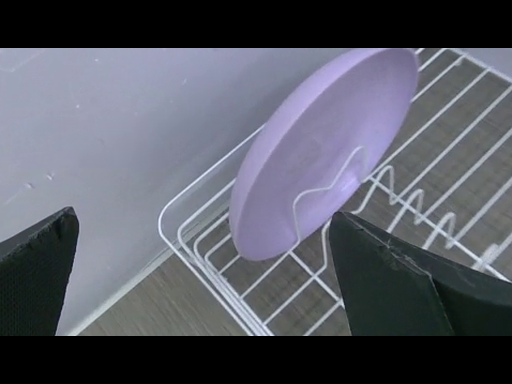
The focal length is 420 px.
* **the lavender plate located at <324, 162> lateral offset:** Right by 4 inches
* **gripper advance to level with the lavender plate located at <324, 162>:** 6 inches
